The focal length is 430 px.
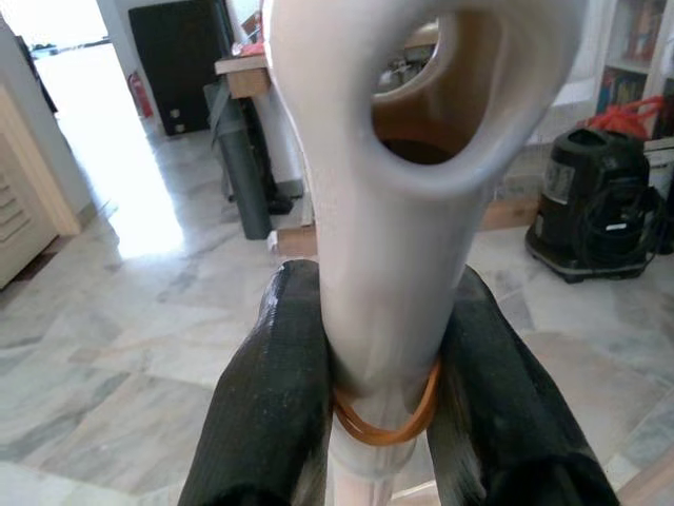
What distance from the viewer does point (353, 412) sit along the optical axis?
74mm

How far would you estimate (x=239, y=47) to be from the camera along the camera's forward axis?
1406 mm

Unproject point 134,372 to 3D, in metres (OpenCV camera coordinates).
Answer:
(-0.593, 0.344, 1.212)

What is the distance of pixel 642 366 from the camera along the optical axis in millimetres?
1013

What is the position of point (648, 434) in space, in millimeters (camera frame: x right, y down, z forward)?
(629, 378, 886)

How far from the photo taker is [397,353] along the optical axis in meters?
0.065

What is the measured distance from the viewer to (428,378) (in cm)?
7.2

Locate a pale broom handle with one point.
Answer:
(370, 212)

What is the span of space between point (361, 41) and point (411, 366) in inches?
1.86

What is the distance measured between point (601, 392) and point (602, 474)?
1.098 meters

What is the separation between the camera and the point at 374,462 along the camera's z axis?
9.5 centimetres

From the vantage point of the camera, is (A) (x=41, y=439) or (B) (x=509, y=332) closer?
(B) (x=509, y=332)

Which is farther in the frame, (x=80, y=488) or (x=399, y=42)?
(x=80, y=488)

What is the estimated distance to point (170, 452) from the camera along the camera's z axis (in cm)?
97.9

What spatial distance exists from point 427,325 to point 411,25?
0.042 m

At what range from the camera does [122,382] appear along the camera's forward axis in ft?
3.890

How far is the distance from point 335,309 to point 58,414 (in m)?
1.354

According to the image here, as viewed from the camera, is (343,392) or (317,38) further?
(343,392)
